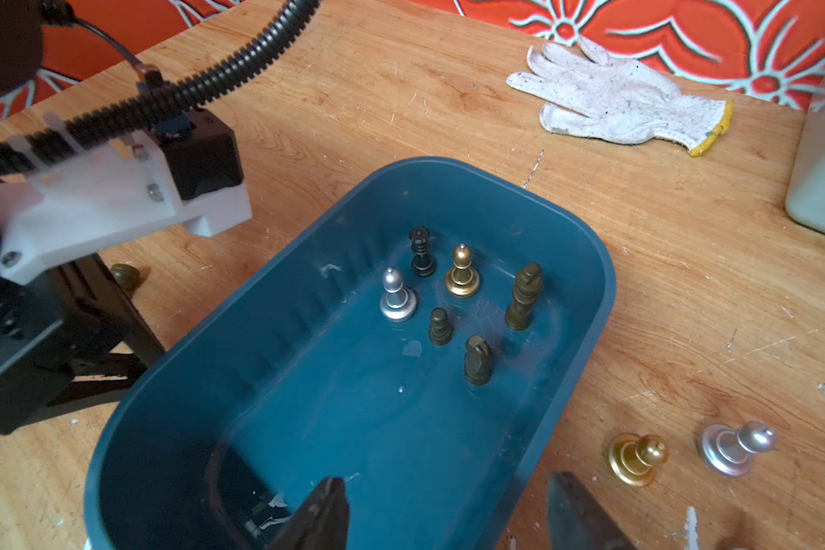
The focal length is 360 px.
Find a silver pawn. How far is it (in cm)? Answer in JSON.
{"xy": [398, 303], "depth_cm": 24.5}
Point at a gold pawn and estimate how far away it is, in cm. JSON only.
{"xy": [463, 276], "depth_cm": 25.6}
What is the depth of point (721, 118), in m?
0.340
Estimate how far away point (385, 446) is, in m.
0.210
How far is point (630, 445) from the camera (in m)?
0.192
